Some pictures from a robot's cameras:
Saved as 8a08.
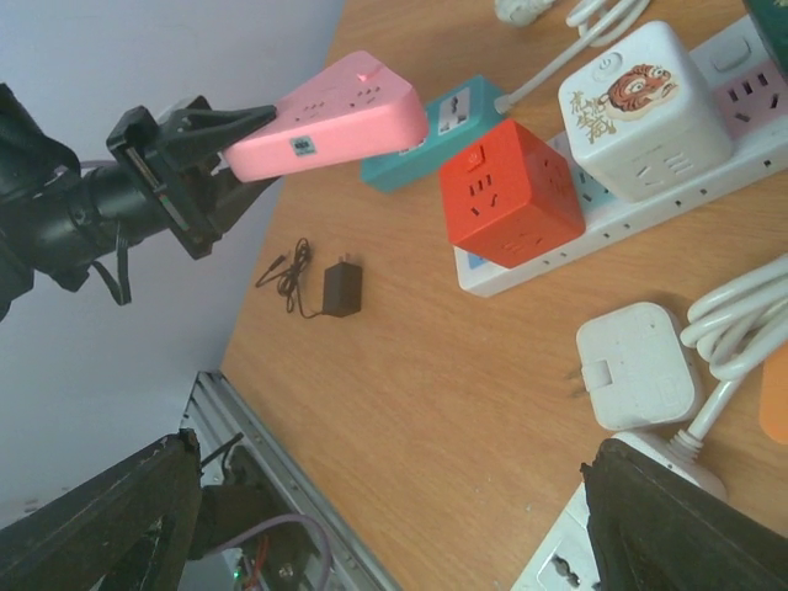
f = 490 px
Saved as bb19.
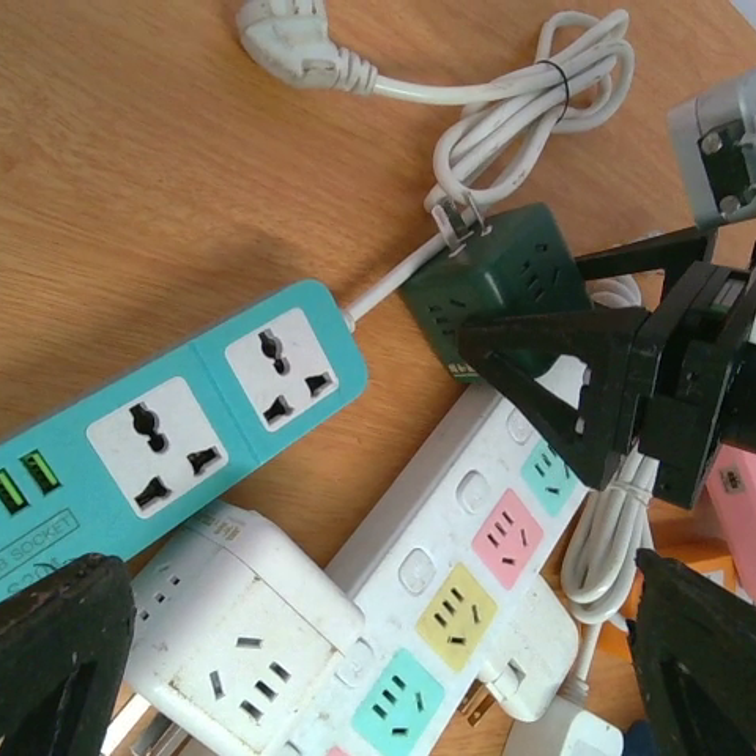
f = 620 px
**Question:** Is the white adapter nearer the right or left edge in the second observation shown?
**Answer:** left

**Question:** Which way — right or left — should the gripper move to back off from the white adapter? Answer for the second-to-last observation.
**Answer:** left

